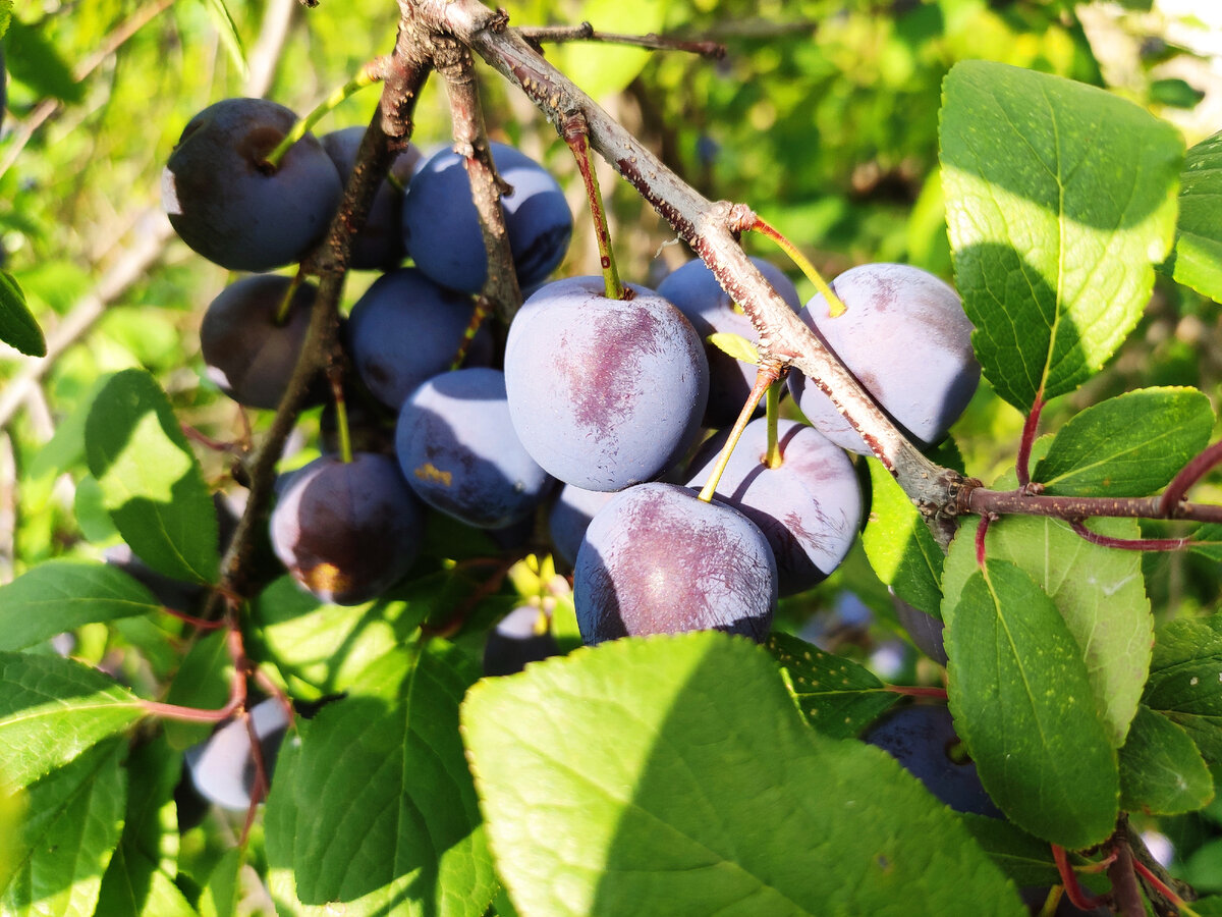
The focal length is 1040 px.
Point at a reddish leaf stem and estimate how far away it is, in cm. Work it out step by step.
Position in the image: (1129, 540)
Endpoints: (1069, 526), (1190, 543)
Span in the image = sqrt((1190 - 1069)**2 + (543 - 526)**2) = 122 px
True span ~ 1.6 cm
Depth = focal length * true span / span in the image = 1040 * 1.6 / 122 = 13.6 cm
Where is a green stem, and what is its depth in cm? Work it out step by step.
Position in the image: (595, 201)
Endpoints: (573, 115), (617, 299)
Span in the image = sqrt((617 - 573)**2 + (299 - 115)**2) = 189 px
True span ~ 2.8 cm
Depth = focal length * true span / span in the image = 1040 * 2.8 / 189 = 15.4 cm
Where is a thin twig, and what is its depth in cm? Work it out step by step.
Position in the image: (622, 39)
Endpoints: (517, 30), (725, 49)
Span in the image = sqrt((725 - 517)**2 + (49 - 30)**2) = 209 px
True span ~ 3.6 cm
Depth = focal length * true span / span in the image = 1040 * 3.6 / 209 = 17.9 cm
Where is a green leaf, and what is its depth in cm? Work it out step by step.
Position in the image: (1052, 220)
Endpoints: (1045, 73), (1059, 393)
Span in the image = sqrt((1059 - 1045)**2 + (393 - 73)**2) = 320 px
True span ~ 4.6 cm
Depth = focal length * true span / span in the image = 1040 * 4.6 / 320 = 14.9 cm
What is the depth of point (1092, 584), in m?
0.145
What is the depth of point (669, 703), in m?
0.117
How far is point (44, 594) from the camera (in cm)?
20.3
